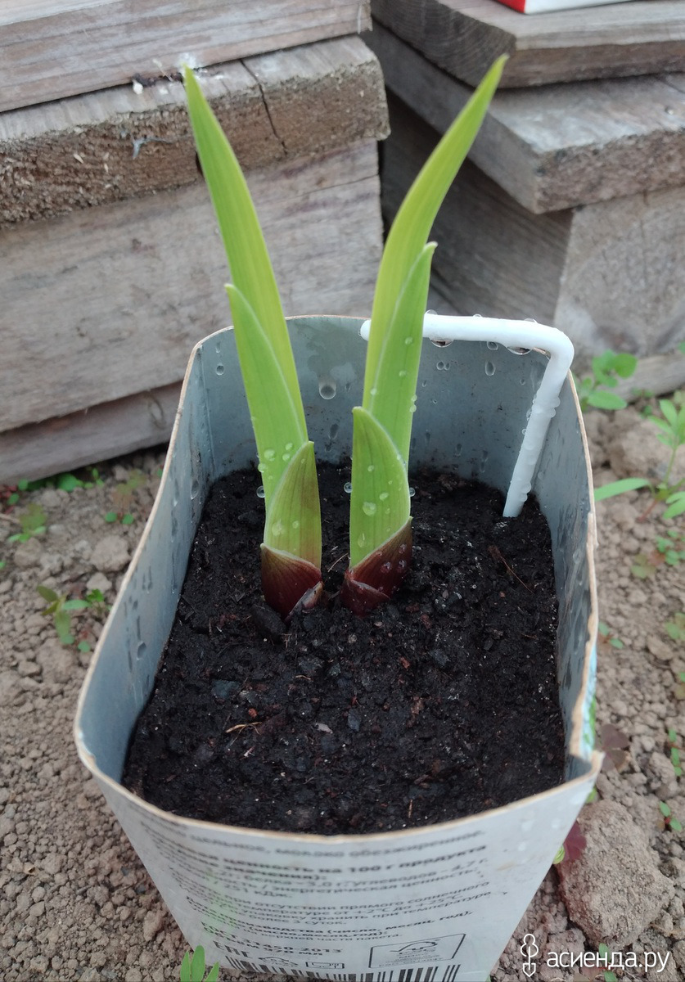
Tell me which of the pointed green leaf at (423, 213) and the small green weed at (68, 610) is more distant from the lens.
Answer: The small green weed, I'd say.
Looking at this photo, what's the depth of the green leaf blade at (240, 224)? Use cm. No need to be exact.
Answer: Roughly 18 cm from the viewpoint.
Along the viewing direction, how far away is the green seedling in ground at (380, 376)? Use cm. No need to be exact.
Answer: About 19 cm.
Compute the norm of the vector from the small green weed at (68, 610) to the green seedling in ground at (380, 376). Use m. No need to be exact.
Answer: That's roughly 0.16 m.
